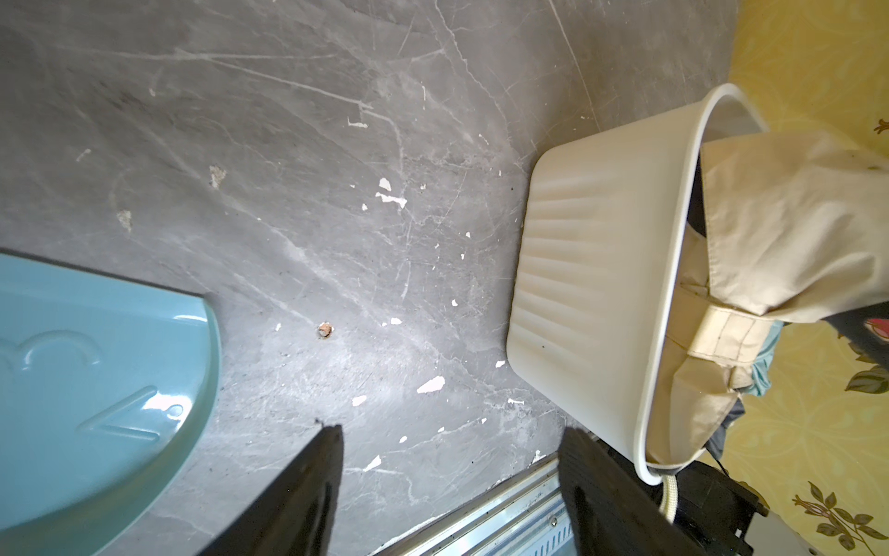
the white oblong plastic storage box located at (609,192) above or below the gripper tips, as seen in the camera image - Above.
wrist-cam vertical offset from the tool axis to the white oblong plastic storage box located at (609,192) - 36 mm up.
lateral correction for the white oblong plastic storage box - Right.
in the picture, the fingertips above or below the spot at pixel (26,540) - Above.
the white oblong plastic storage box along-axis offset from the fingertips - 150 mm.
